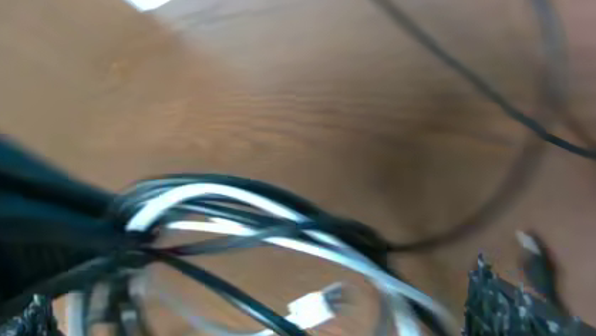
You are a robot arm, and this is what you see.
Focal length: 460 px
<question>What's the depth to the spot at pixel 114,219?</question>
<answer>0.168 meters.</answer>
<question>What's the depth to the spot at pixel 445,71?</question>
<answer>0.382 meters.</answer>
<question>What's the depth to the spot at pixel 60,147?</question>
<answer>0.897 meters.</answer>
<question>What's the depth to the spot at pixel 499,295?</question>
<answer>0.085 meters.</answer>
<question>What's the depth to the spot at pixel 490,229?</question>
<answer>0.306 meters.</answer>
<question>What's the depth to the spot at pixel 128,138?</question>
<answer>0.748 meters.</answer>
